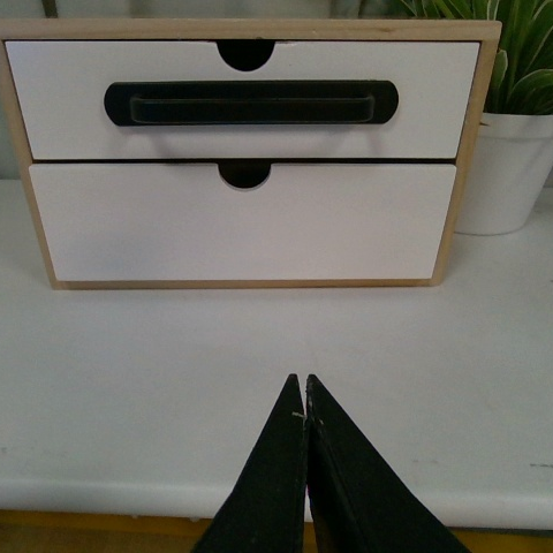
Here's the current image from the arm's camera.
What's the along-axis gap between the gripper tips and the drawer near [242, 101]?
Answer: Estimated 240 millimetres.
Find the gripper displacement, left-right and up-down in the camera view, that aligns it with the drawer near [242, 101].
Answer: The offset is 16 millimetres left and 22 millimetres up.
